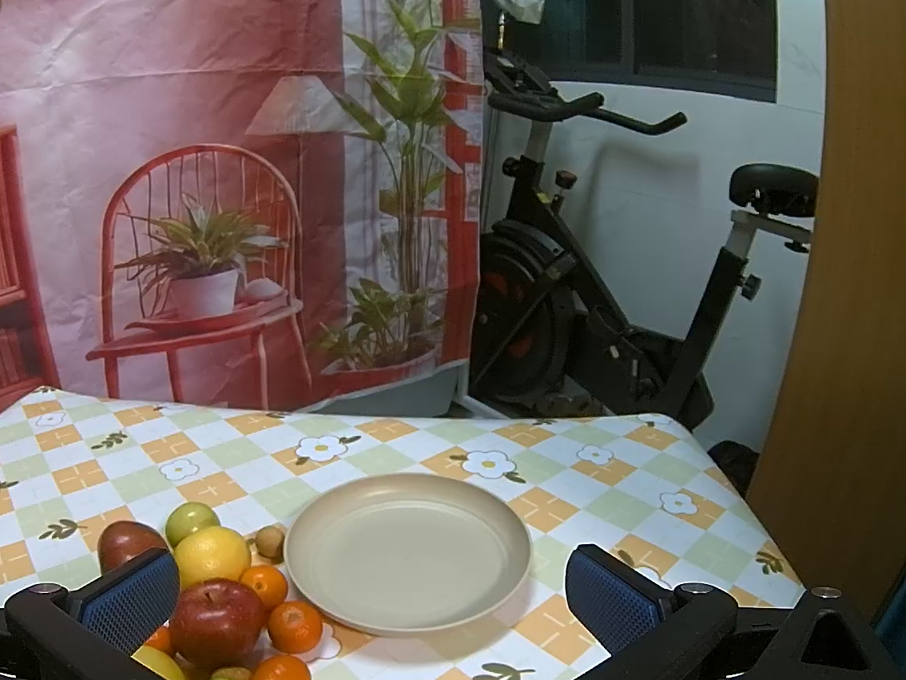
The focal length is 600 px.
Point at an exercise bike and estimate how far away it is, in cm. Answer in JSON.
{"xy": [557, 347], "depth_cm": 147.8}
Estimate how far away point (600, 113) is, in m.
1.350
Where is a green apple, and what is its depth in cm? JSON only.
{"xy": [188, 517], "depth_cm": 47.1}
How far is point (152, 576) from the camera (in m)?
0.116
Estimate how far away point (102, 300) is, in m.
0.995
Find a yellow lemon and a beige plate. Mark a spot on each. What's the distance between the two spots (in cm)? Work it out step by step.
Yellow lemon: at (206, 553), depth ≈ 42.2 cm
Beige plate: at (406, 553), depth ≈ 49.0 cm
Difference across the image ≈ 15.1 cm
Depth difference = 49.0 - 42.2 = 6.8 cm
Distance = √(difference across the image² + depth difference²) = √(15.1² + 6.8²) = 16.6 cm
